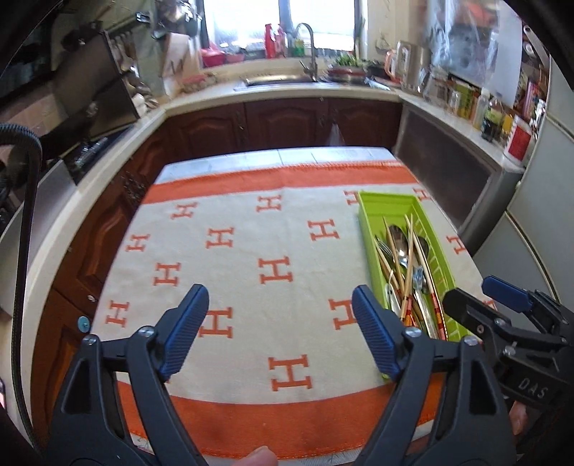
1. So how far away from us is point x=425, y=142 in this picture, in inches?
Roughly 29.1 inches from the viewpoint.
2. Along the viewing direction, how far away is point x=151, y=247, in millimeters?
About 354 millimeters.
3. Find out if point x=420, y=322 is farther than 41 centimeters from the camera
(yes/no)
No
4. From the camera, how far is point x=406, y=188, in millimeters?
The camera is 444 millimeters from point x=406, y=188.
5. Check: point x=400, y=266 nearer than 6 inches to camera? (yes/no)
No
